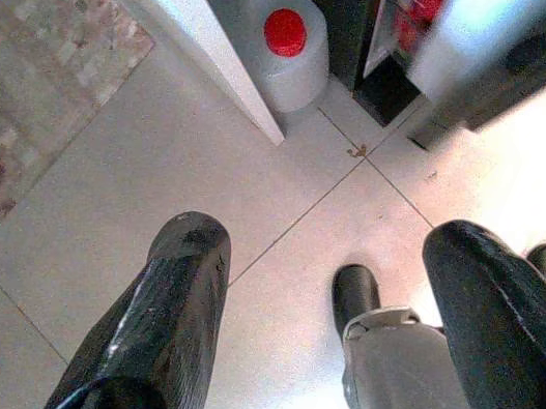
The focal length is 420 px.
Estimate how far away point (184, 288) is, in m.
0.069
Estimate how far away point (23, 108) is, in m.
0.710
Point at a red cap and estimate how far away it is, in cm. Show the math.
Pixel: (279, 38)
Edge pixels: (265, 38), (305, 28)
Apparent span = √((305 - 265)² + (38 - 28)²) = 41 px
Real span ≈ 4.3 cm
Depth = focal length × real span / apparent span = 420 × 4.3 / 41 = 44.0 cm
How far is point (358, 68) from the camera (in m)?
0.538
